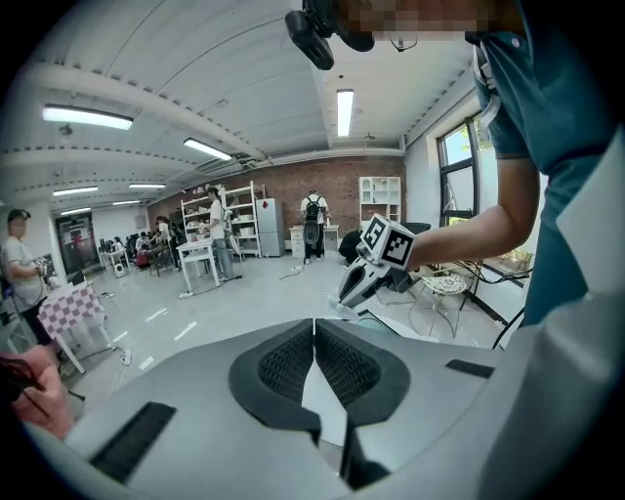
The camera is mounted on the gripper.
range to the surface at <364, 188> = 3.98 meters
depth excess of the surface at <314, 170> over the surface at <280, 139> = 0.88 meters
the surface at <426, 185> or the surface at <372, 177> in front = the surface at <426, 185>
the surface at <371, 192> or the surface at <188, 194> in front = the surface at <371, 192>
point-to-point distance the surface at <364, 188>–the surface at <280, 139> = 2.74 meters
